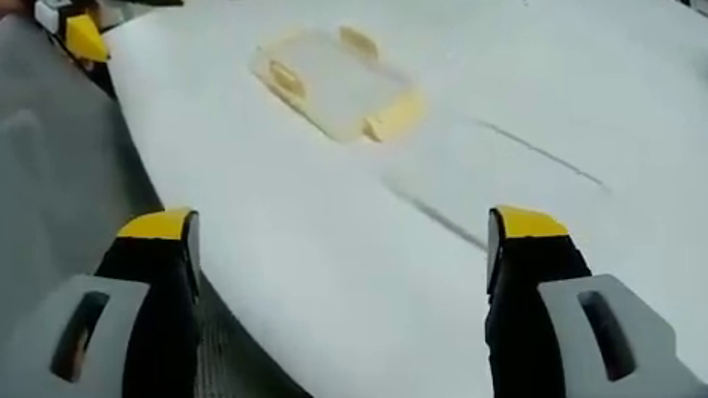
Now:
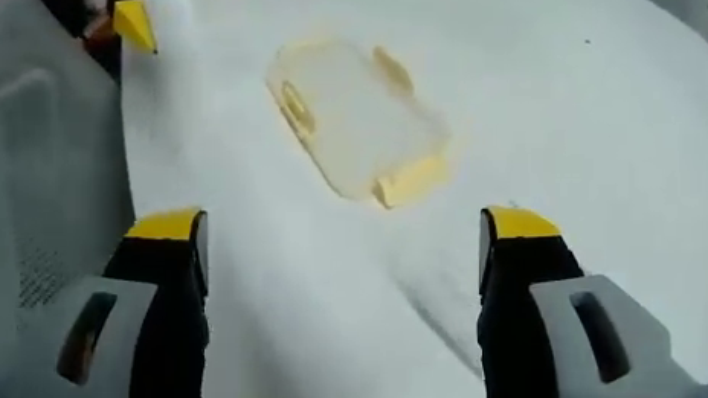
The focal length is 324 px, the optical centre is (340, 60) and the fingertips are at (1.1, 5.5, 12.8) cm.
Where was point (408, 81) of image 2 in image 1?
[374, 48]
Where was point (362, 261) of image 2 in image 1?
[367, 185]
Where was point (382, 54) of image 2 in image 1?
[347, 31]
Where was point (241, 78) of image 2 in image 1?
[229, 71]
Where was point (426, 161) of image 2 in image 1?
[403, 104]
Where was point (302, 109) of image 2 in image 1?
[293, 78]
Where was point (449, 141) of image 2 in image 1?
[418, 87]
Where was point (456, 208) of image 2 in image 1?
[438, 133]
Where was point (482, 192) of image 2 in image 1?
[459, 121]
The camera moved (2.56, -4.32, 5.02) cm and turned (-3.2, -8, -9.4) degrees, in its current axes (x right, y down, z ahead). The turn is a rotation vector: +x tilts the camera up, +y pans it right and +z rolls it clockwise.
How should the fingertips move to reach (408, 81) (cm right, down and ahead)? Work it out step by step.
Same point in image 1: (374, 48)
Lens distortion: small
Without the rotation = (374, 48) rotated by (3.2, 8, 9.4) degrees = (424, 39)
Shift in y = 39 - 81 = -42 px
Pixels from centre = 39 - 60 = -21 px
Depth = (focal length * move down - pixels from centre * move ahead) / shift = (324 * (-4.32) - (-21) * 5.02) / (-42) = (-1399.68 - (-105.42)) / (-42) = -1294.26 / (-42) = 30.8 cm
Right of the camera = (x - centre x) * depth / focal length = (408 - 340) * 30.8 / 324 = 6.5 cm
Down from the camera = (y - centre y) * depth / focal length = (81 - 60) * 30.8 / 324 = 2.0 cm
Offset = (right, down, depth) - fingertips = (6.5, 2.0, 30.8) - (1.1, 5.5, 12.8) = (5.4, -3.5, 18.0) cm
Between the fingers? no
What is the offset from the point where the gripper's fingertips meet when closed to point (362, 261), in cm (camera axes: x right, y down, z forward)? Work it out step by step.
Same point in image 1: (367, 185)
Lens distortion: too large to triangulate
Depth: about 18.0 cm
Right of the camera: about 1.4 cm
Down from the camera: about 13.1 cm
Offset = (right, down, depth) - fingertips = (1.4, 13.1, 18.0) - (1.1, 5.5, 12.8) = (0.3, 7.6, 5.2) cm
Between the fingers? no
